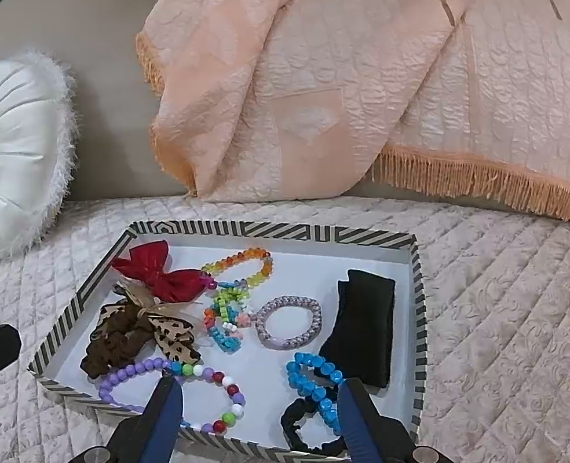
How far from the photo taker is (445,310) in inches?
11.98

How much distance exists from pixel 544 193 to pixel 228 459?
1.587 ft

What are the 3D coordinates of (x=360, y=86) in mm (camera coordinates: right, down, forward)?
(87, -169, 383)

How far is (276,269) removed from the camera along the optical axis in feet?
1.204

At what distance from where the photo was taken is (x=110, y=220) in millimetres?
519

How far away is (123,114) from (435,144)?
46.4 cm

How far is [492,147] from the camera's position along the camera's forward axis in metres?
0.377

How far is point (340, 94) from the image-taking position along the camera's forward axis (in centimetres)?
39.7

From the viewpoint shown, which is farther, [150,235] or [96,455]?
[150,235]

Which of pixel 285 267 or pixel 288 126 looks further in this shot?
pixel 288 126

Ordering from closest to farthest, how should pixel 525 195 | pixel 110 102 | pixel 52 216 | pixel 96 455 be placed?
pixel 96 455 → pixel 525 195 → pixel 52 216 → pixel 110 102

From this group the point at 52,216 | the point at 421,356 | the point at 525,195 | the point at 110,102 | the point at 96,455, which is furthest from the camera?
the point at 110,102

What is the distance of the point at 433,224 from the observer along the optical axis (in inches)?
16.12

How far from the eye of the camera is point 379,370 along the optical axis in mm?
235

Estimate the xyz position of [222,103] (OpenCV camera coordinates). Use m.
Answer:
(-0.075, -0.165, 0.429)

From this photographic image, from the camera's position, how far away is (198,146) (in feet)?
1.556

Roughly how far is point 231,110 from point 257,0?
15.5 centimetres

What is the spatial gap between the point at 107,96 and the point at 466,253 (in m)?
0.566

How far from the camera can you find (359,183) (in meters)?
0.459

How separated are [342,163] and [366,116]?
6.8 centimetres

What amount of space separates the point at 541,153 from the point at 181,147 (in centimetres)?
47.9

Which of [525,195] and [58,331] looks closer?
[58,331]

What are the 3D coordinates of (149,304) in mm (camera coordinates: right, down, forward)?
(-128, 67, 317)
